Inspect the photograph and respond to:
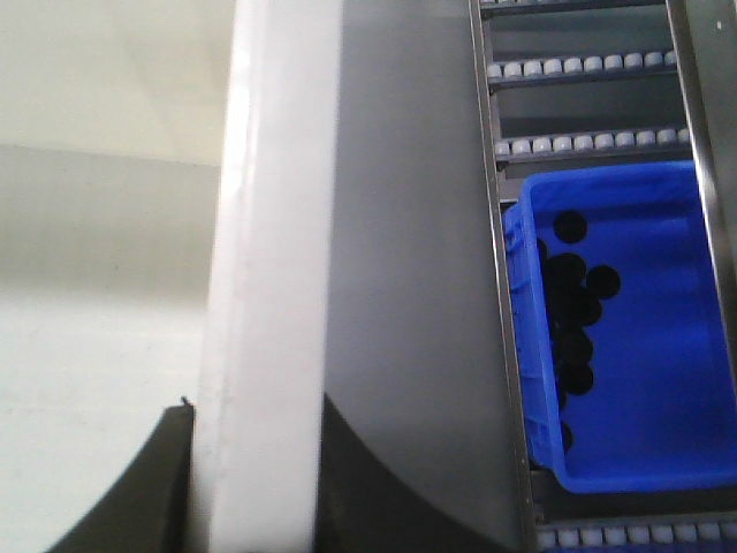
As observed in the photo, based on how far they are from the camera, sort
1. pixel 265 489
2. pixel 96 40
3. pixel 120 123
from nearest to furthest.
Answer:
pixel 265 489
pixel 96 40
pixel 120 123

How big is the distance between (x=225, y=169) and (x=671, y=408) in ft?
3.103

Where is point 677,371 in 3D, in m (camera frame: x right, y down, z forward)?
(0.477, 0.180, 0.873)

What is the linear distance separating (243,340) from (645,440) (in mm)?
917

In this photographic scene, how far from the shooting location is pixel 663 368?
86.8 cm

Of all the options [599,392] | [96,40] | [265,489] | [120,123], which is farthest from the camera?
[599,392]

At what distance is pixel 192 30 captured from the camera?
22.3cm

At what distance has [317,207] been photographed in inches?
3.38

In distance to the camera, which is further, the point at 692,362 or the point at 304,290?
the point at 692,362

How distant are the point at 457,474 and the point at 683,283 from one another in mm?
506

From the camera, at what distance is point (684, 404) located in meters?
0.870

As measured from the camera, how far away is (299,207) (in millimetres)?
85

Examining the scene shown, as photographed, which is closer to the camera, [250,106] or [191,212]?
[250,106]

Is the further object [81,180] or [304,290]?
[81,180]

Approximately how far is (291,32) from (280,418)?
5.9cm

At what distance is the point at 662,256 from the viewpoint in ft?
2.968

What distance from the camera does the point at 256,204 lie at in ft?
0.275

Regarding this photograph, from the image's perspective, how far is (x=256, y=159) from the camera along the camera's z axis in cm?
8.6

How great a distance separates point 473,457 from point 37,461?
2.964ft

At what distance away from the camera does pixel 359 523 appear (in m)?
0.071

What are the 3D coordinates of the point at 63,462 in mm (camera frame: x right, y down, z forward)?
(-138, 96, 263)

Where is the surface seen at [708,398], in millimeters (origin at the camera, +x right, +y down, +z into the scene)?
(529, 222, 880)

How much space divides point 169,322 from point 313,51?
0.829 feet
